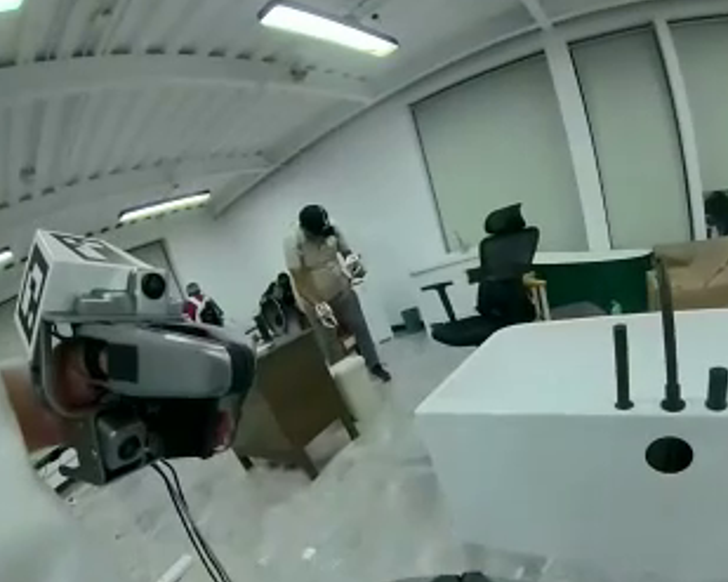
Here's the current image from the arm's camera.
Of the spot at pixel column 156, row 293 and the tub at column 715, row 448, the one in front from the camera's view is the spot at pixel column 156, row 293.
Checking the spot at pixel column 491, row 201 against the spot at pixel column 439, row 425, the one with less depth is the spot at pixel column 439, row 425.
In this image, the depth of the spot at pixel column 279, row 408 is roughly 1.8 metres.
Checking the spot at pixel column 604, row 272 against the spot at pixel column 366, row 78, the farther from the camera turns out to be the spot at pixel column 366, row 78.
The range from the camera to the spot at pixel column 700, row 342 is 0.7 metres.
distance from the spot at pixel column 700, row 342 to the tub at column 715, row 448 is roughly 0.4 metres
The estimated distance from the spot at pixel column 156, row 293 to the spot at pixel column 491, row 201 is 3.8 metres.
